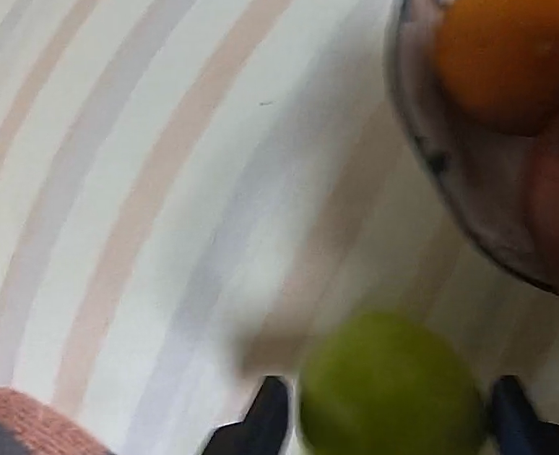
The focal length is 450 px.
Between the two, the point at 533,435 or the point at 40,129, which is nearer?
the point at 533,435

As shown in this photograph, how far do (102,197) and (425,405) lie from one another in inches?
5.01

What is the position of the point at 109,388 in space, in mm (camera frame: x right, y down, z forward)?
(-65, 55, 147)

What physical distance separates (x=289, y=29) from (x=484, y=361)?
13.9 centimetres

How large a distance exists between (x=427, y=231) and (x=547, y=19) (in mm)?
80

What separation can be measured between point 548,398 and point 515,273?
63 mm

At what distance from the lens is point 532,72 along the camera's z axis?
90 mm

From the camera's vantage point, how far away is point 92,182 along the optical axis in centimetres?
15.5

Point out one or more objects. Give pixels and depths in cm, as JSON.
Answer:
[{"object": "patterned plate", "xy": [406, 16], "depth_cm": 12.2}, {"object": "pale striped cloth", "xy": [96, 67], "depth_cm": 15.9}, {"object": "green apple", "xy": [392, 422], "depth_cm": 9.3}]

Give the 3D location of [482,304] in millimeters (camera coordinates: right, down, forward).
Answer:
(69, 26, 138)

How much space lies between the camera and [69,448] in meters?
0.146

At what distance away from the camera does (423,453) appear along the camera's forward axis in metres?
0.091

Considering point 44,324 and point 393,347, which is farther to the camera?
point 44,324

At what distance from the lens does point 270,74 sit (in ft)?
0.500

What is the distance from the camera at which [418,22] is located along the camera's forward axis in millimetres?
122

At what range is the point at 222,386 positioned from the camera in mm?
144

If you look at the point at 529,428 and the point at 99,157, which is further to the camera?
the point at 99,157

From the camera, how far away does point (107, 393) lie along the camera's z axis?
0.482ft
